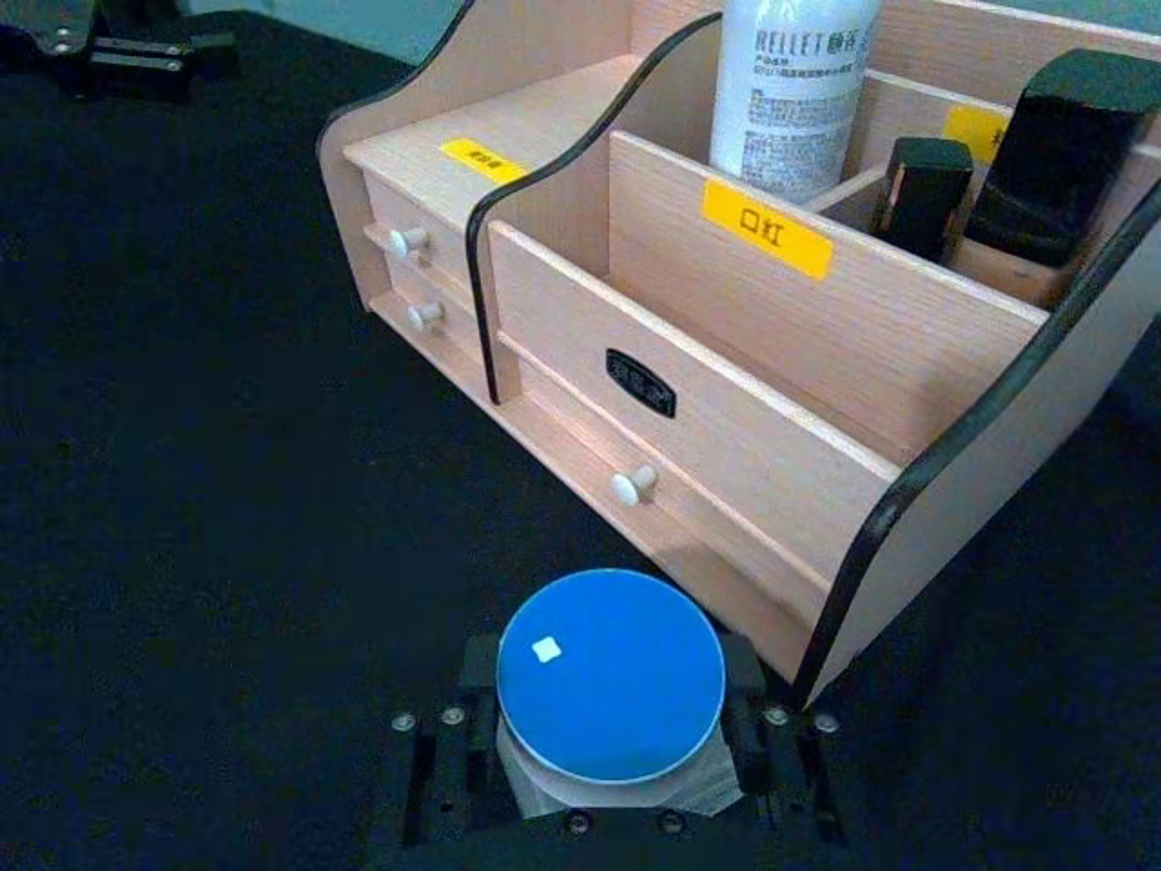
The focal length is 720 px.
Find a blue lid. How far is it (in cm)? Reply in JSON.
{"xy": [610, 681], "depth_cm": 14.5}
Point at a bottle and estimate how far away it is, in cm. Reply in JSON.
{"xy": [791, 68], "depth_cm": 20.1}
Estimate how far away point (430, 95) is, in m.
0.323
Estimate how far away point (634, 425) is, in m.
0.233
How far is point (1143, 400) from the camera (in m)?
0.292
